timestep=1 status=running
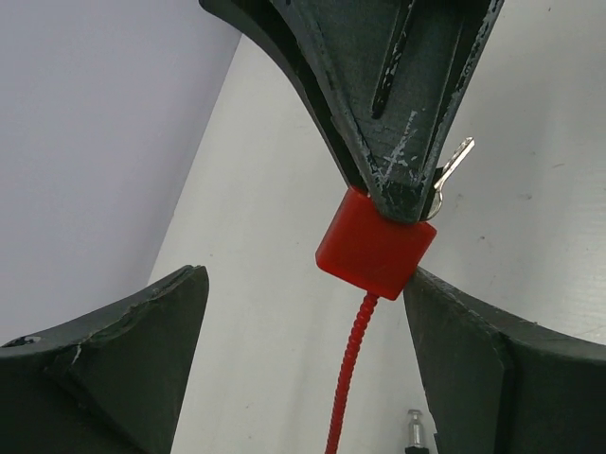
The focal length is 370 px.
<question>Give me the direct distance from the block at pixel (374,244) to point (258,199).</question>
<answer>36.6 cm</answer>
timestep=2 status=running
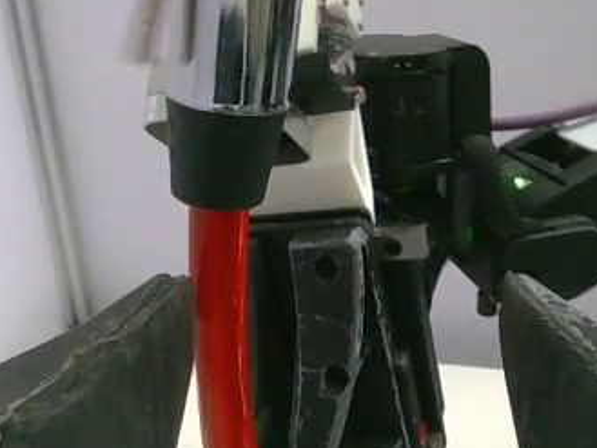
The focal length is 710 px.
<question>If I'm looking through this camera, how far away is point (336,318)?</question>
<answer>20.9 cm</answer>
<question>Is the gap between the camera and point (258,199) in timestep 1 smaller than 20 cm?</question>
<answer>no</answer>
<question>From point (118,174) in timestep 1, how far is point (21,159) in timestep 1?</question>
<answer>12.4 cm</answer>
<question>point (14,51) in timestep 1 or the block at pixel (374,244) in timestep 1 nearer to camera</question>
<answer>the block at pixel (374,244) in timestep 1</answer>
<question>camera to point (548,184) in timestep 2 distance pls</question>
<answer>31.2 cm</answer>
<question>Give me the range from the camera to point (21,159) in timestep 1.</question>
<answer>49.1 cm</answer>
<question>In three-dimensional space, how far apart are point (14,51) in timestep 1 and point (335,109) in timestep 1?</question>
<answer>57.6 cm</answer>
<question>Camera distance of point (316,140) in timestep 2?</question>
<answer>22.0 cm</answer>
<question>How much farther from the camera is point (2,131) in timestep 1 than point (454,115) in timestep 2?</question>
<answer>18.3 cm</answer>
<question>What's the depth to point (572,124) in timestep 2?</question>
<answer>35.0 cm</answer>
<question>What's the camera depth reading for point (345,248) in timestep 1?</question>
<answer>12.7 cm</answer>
